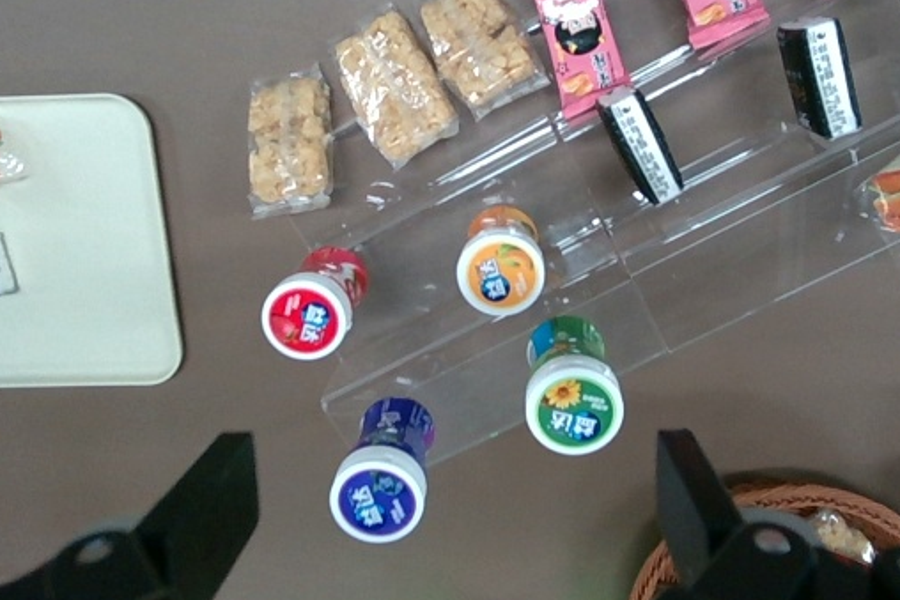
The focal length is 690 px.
* **the blue-lidded jar real width:** 51 mm
* **distance between the cream tray at [55, 273] and the green gum at [573, 400]:** 503 mm
* **true length of the blue-lidded jar:** 92 mm
* **further back: the cream tray or the blue-lidded jar:** the cream tray
* **range to the green gum:** 377 mm
